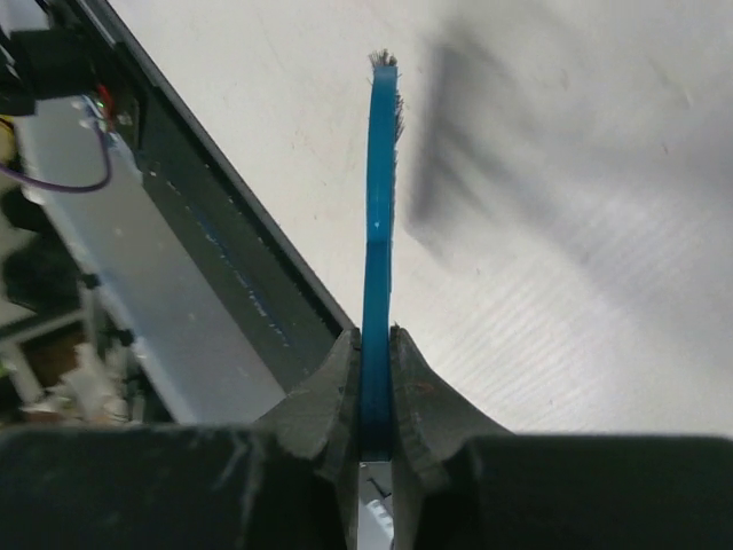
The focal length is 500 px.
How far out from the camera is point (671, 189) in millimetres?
177

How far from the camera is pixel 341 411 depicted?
0.281 feet

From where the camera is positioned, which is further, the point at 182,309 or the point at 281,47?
the point at 182,309

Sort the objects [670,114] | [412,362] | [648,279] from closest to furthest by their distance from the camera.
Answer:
[412,362] < [670,114] < [648,279]

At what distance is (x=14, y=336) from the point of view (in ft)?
7.868

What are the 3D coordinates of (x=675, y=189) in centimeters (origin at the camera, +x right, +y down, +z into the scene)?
(11.2, -3.1, 17.6)

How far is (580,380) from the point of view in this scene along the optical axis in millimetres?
235

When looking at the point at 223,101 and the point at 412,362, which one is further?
the point at 223,101

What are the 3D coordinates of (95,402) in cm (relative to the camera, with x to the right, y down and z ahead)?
(-54.8, 25.7, 100.4)

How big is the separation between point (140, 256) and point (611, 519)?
27.17 inches

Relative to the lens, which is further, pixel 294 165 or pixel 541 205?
pixel 294 165

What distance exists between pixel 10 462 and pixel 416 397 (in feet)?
0.217

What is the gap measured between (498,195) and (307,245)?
0.548 feet

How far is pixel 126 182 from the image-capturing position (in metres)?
0.579

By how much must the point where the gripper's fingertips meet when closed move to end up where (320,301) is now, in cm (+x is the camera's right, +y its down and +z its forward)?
(-3.9, 0.4, 24.9)

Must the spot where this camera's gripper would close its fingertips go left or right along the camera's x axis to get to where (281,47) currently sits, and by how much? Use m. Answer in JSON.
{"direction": "left", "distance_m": 0.054}

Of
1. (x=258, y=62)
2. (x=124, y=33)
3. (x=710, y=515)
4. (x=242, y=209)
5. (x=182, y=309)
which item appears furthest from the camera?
(x=182, y=309)

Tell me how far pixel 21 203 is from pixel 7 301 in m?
0.576

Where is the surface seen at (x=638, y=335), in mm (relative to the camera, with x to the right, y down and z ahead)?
(115, 25, 206)

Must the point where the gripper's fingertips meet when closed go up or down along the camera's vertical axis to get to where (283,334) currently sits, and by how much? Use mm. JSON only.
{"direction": "down", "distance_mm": 35}

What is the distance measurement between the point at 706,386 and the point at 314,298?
0.274 m

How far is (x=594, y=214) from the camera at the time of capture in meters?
0.201

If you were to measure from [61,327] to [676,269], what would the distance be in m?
2.945

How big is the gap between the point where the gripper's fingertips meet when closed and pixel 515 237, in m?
0.113

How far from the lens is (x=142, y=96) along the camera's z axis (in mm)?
468

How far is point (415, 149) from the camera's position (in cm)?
25.6

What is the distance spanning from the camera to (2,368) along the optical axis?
94.29 inches
